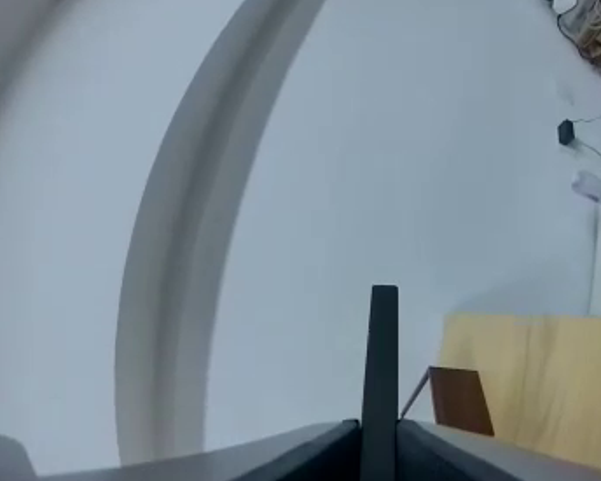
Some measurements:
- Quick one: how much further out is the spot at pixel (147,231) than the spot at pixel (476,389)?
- 30.7 cm
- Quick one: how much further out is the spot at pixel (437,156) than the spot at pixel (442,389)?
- 33.2 cm
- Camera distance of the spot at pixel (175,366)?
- 68.6 cm
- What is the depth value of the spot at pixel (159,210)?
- 67.2 cm
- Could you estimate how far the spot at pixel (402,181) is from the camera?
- 67.6 cm
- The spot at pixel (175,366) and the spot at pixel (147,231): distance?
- 36.3 cm
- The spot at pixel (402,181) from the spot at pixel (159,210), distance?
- 62.4 cm
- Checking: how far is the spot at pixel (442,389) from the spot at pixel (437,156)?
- 61.1 cm
